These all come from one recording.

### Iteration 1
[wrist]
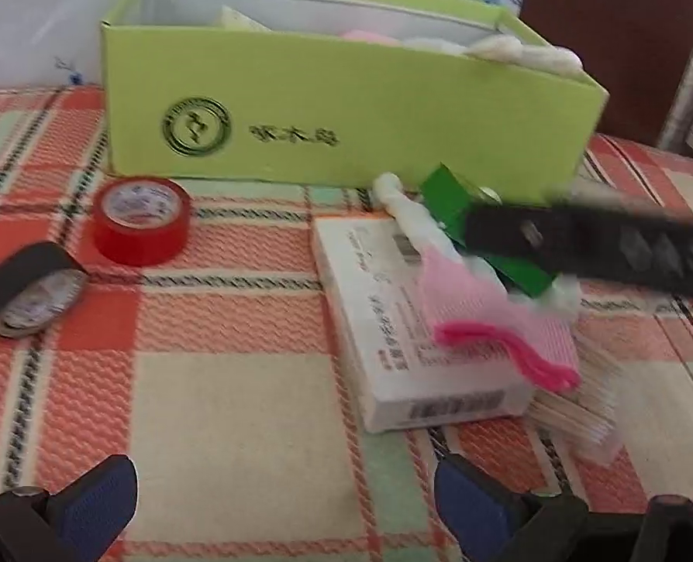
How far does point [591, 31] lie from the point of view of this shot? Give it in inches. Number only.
17.5

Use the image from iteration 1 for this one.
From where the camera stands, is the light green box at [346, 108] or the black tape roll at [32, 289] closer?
black tape roll

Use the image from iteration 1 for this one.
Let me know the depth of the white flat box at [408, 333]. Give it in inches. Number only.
8.5


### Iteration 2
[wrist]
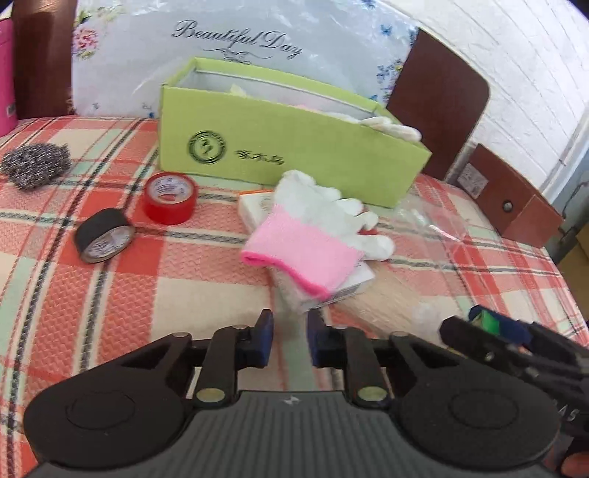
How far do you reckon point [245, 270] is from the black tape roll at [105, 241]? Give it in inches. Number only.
4.1

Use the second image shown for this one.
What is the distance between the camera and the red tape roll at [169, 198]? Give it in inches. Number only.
7.8

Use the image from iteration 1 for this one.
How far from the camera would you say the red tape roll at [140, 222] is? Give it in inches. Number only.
9.6


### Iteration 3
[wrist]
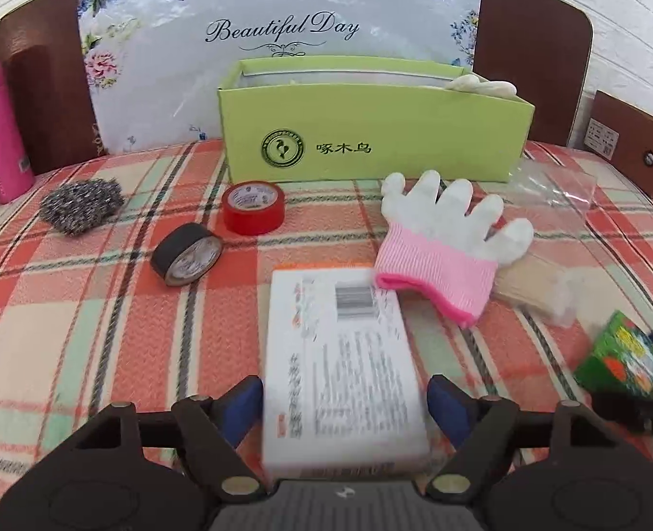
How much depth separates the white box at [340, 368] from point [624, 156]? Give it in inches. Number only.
10.1

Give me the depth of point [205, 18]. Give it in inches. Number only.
12.5

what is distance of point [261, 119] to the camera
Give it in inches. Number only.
10.3

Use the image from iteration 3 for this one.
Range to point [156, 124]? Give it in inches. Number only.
15.4

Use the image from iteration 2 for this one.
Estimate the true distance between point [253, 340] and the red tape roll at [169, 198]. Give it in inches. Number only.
5.7

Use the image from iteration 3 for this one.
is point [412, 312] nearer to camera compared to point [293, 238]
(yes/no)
Yes.

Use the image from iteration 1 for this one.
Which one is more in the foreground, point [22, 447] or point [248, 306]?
point [22, 447]

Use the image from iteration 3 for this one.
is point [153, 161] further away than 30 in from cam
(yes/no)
No.

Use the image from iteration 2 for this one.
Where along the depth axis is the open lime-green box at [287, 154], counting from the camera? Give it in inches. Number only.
9.8

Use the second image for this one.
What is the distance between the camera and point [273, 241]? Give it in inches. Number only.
7.1

